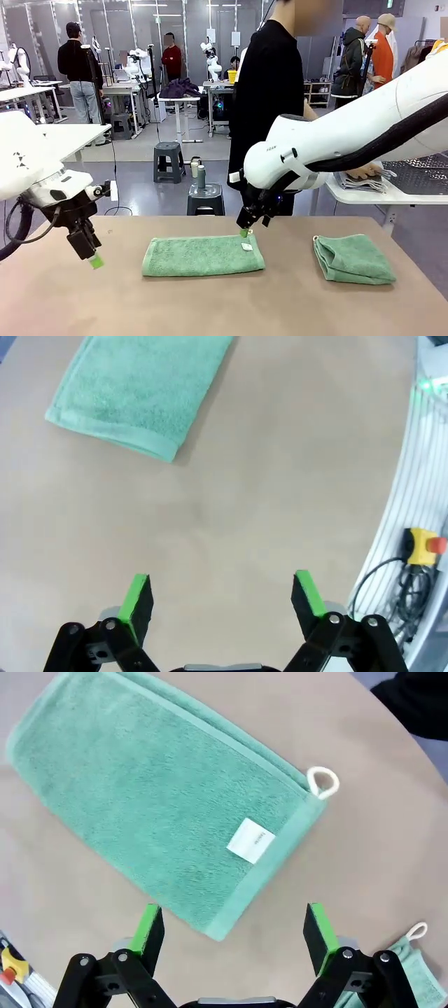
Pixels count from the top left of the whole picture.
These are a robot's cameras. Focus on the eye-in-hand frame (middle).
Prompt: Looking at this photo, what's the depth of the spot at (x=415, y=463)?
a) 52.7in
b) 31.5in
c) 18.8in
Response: c

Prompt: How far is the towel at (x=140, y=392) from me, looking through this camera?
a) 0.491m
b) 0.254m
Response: b

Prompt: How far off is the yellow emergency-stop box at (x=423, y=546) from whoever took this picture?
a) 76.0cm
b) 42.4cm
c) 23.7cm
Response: b

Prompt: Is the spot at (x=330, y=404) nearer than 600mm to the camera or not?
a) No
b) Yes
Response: b

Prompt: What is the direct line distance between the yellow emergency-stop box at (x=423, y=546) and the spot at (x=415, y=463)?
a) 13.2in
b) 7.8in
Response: b

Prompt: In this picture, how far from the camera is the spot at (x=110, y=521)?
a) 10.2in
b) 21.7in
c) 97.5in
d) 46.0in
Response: a

